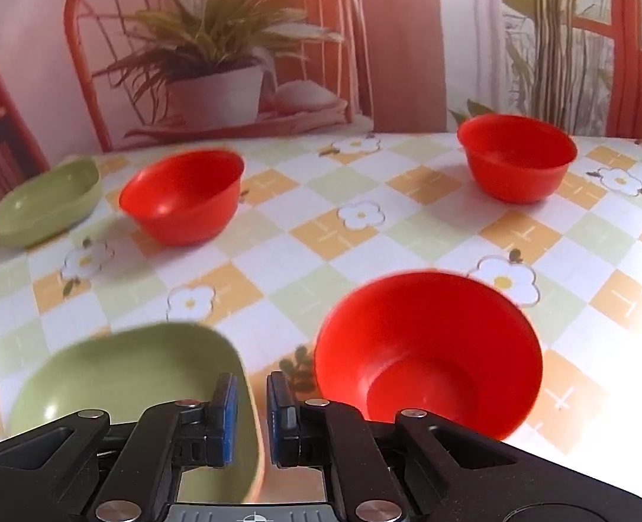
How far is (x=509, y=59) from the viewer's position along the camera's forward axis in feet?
1.815

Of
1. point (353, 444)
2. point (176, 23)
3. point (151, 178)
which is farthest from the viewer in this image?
point (176, 23)

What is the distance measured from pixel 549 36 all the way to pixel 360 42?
11.23 inches

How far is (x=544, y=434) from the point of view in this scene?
21.7 cm

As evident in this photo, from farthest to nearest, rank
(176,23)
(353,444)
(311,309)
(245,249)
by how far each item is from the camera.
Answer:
(176,23) > (245,249) > (311,309) > (353,444)

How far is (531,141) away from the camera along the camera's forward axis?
399 mm

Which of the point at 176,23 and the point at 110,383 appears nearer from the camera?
the point at 110,383

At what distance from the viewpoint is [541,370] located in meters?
0.193

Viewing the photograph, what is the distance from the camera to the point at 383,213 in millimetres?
387

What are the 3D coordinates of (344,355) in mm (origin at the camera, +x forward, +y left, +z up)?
(239, -13, -51)

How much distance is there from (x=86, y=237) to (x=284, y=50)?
36.1 cm

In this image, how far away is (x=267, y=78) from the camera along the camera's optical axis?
58.8 cm

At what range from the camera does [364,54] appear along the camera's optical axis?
56.6cm

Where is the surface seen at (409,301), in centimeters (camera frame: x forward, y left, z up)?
(25.5, -5.2, -2.3)

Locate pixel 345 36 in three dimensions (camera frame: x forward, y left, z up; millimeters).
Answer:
(547, -42, 303)

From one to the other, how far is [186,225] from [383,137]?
27.5 centimetres

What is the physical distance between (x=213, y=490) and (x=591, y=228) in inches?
14.12

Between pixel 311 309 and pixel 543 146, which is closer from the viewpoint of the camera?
pixel 311 309

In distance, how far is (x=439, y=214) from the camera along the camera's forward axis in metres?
0.376

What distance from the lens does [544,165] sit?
15.34 inches

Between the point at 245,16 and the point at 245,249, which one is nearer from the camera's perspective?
the point at 245,249

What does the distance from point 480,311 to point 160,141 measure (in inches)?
22.21

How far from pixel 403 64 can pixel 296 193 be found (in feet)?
0.965
